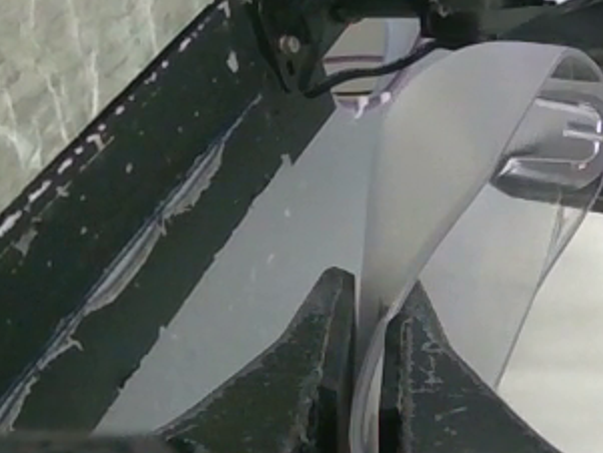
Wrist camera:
The estimated distance from the surface at [277, 137] to the surface at [289, 145] is 1.6 centimetres.
Between the surface at [163, 35] and the surface at [135, 241], the distance is 10.9 centimetres.
The camera sees the surface at [277, 137] at a depth of 55.6 centimetres.
When the surface at [147, 97] and the surface at [317, 161] are compared by distance to the camera, the closer is the surface at [147, 97].
From the camera's viewpoint, the farther of the surface at [163, 35] and the surface at [289, 145] is the surface at [289, 145].
Between the surface at [147, 97] and the surface at [201, 157], the distance is 5.4 centimetres.
